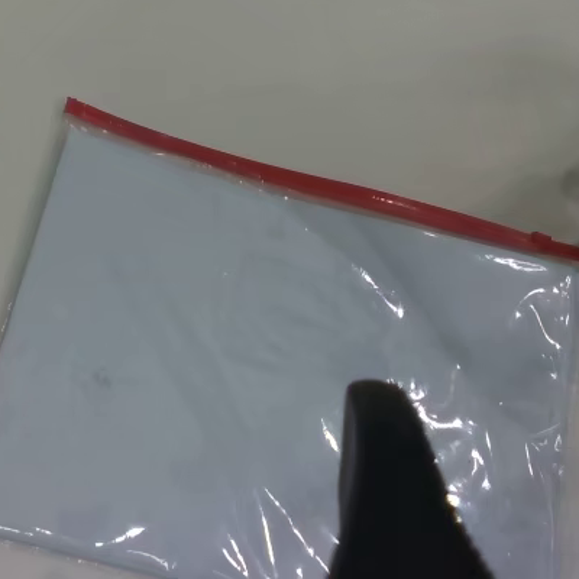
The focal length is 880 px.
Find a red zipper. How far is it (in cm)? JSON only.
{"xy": [306, 181], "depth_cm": 51.9}
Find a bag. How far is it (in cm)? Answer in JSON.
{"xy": [206, 348], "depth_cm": 46.4}
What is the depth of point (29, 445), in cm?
41.9
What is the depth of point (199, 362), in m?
0.460
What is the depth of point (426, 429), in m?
0.478
